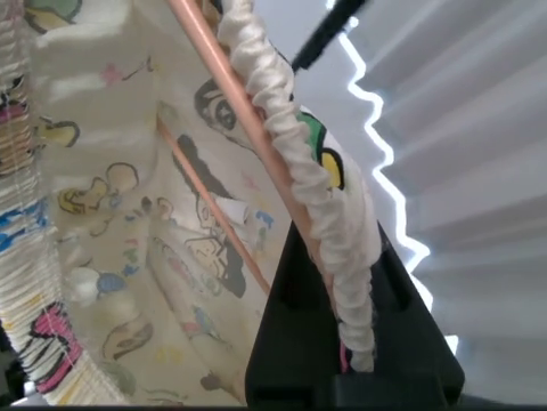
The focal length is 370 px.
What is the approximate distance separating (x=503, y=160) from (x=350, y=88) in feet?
2.060

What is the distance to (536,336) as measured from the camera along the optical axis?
96.0cm

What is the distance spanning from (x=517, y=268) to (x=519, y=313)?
0.427 ft

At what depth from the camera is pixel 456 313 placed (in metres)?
1.174

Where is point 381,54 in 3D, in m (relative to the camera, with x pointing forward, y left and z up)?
(1.326, -0.394, 0.555)

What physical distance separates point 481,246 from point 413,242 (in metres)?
0.256

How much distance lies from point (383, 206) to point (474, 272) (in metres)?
0.381

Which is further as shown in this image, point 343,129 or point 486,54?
point 343,129

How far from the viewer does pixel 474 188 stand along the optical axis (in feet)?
3.540

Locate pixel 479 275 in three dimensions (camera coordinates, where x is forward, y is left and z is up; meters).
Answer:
(1.085, -0.626, -0.213)

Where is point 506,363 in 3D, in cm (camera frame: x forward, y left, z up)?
(105.3, -69.5, -47.2)

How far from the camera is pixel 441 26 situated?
43.69 inches

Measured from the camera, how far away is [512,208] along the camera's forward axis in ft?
3.199

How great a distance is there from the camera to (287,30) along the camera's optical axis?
4.488ft

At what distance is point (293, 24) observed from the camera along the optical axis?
138.3cm

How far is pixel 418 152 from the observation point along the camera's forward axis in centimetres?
124.1

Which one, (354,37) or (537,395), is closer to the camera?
(537,395)

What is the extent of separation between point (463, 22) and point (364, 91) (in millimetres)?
431

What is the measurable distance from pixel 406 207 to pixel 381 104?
406 mm

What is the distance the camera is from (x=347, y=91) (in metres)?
1.394

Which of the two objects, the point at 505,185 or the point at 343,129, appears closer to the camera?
the point at 505,185
